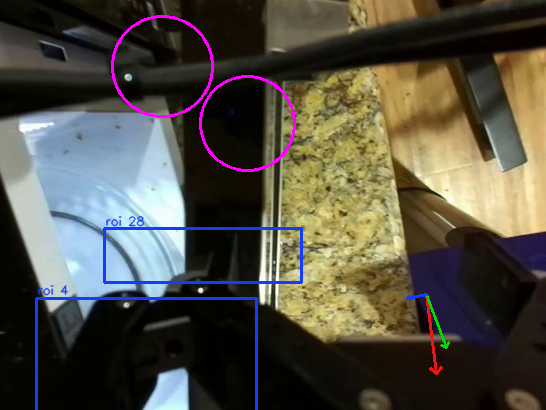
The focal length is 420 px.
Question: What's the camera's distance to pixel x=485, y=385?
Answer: Depth: 3.2 in.

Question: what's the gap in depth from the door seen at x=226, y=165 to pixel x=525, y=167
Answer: Pixel x=525, y=167 is farther by 44.2 in.

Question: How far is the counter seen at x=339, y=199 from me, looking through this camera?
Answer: The depth is 17.9 in.

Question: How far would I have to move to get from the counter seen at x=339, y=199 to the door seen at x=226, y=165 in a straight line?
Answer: Somewhere around 12.4 in.

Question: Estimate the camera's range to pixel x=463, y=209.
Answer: It's 51.9 in away.

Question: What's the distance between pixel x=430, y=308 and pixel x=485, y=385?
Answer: ~18.9 in

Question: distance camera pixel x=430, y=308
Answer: It's 20.6 in away.

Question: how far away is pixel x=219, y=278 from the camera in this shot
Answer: 4.9 in, roughly.

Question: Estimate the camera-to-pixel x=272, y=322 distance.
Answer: Looks like 3.7 in.

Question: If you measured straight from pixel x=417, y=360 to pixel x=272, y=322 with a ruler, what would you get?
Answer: Close to 1.3 in.

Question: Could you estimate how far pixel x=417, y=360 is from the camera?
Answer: It's about 3.5 in away.

